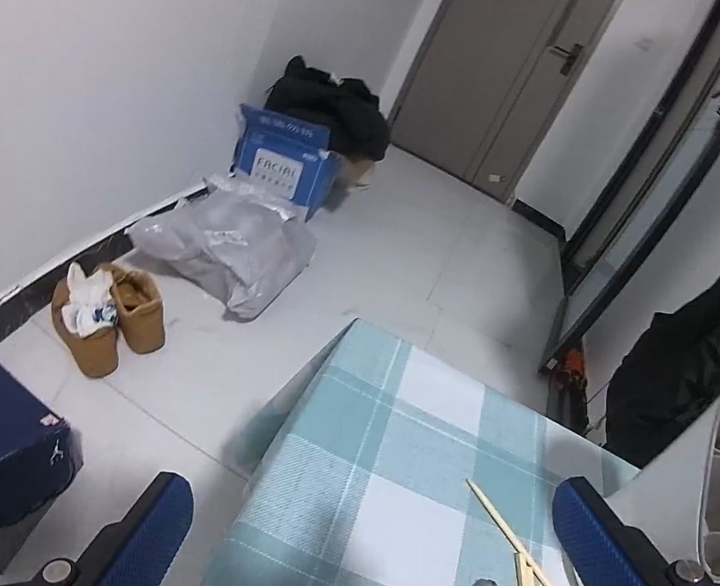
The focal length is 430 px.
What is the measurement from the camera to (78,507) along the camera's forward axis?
489mm

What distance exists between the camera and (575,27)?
5.905 ft

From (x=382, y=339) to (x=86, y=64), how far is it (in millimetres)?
718

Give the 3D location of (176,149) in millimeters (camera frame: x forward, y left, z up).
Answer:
(966, 452, 372)

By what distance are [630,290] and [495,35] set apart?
66.19 inches

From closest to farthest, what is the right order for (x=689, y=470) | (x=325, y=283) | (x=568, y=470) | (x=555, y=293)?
(x=689, y=470)
(x=568, y=470)
(x=325, y=283)
(x=555, y=293)

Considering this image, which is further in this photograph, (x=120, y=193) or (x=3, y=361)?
(x=120, y=193)

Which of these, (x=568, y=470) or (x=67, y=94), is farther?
(x=67, y=94)

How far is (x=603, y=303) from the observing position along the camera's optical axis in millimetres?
1002

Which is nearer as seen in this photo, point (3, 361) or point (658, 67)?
point (3, 361)

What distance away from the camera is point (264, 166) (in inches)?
49.44

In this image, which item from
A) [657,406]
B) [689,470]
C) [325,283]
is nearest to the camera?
[689,470]

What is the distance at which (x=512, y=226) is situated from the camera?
2.146 meters

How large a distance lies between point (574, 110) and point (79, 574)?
8.413ft

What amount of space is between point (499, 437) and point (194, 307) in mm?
757

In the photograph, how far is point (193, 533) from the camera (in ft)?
1.764

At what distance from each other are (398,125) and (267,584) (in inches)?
101.33

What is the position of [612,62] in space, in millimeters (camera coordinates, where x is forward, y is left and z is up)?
(1806, -1334, 1324)

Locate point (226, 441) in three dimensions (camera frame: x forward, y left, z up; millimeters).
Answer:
(687, 234, -251)

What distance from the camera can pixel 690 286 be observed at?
0.810 meters

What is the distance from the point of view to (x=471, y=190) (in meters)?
2.363

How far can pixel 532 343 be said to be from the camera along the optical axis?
1310 mm

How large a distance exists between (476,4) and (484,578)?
257.4cm
